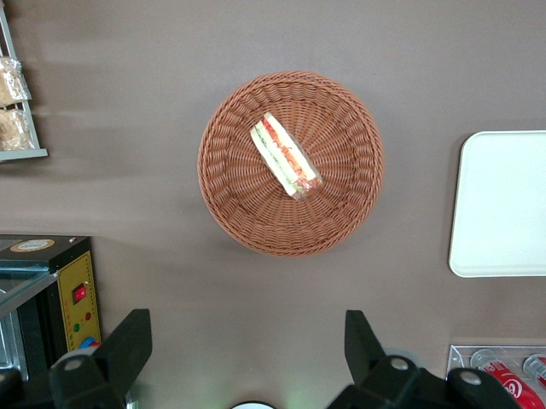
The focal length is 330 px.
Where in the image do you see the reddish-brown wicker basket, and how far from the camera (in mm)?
(239, 204), 580 mm

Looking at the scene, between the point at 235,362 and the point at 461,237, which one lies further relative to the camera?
the point at 235,362

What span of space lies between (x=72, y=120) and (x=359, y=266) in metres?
0.567

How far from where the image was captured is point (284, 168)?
464 millimetres

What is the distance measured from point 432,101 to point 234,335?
55.9cm

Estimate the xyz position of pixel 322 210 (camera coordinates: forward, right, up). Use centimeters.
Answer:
(57.8, 8.3, -0.3)

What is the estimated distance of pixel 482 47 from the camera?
52.7 centimetres

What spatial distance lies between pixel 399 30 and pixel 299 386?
0.686m

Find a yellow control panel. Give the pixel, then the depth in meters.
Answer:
(72,294), 0.544 meters

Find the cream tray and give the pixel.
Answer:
[502, 204]

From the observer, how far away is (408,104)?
54.9cm

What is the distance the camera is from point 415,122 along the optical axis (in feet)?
1.822

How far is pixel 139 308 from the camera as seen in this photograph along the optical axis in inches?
25.17

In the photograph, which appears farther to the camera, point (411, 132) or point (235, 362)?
point (235, 362)

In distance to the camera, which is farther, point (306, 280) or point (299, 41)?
point (306, 280)

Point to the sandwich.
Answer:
(287,157)

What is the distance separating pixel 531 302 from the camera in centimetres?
63.3

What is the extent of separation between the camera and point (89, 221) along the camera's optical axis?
1.967ft

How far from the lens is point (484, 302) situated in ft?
2.077

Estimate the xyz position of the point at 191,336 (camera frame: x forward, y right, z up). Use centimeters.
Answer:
(65.4, -16.6, -25.4)

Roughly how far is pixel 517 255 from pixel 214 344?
0.601 meters
